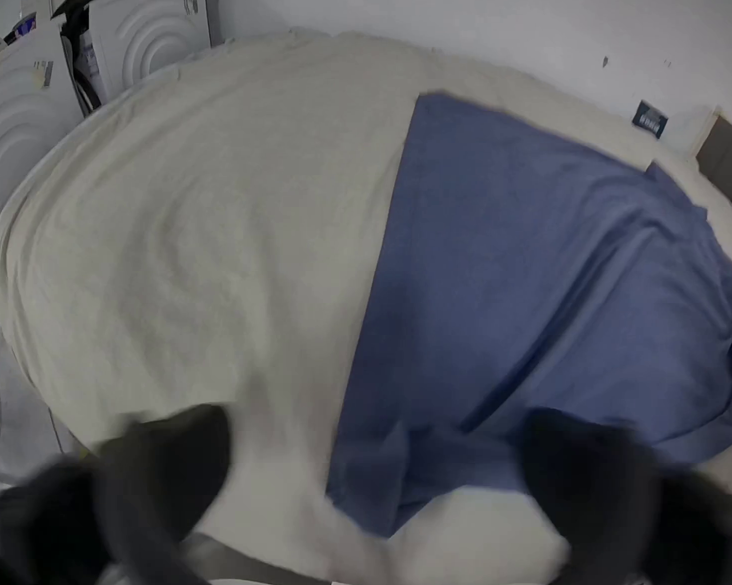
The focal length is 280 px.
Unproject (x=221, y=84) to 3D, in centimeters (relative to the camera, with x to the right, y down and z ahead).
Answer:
(-25.8, -35.4, 36.5)

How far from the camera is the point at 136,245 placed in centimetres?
18.6

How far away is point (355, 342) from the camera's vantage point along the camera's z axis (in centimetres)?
16.4

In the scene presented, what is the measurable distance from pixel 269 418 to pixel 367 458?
5.5 cm

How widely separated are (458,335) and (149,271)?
224 millimetres

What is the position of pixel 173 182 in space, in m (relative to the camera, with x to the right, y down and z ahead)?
(-0.190, -0.104, 0.224)

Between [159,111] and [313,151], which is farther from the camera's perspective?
[159,111]

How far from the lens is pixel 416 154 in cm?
25.8

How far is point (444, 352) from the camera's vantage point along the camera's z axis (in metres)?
0.16

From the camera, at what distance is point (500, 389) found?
0.505 feet

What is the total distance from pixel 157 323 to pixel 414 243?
0.19m

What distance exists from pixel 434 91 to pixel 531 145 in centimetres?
18.1

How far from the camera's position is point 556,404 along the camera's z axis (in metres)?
0.15

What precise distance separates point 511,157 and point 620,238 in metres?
0.15

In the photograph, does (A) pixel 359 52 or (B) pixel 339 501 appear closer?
(B) pixel 339 501

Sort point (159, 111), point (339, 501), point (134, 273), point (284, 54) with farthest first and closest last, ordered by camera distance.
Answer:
point (284, 54) → point (159, 111) → point (134, 273) → point (339, 501)

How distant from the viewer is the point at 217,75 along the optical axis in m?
0.41

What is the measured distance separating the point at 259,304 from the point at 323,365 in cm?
5.5

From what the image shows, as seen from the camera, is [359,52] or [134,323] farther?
[359,52]

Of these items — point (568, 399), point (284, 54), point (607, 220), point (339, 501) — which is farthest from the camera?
point (284, 54)

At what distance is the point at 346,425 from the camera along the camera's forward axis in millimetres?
143

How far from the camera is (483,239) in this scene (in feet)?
0.67

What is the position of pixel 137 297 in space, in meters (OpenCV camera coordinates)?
(-0.166, 0.007, 0.165)
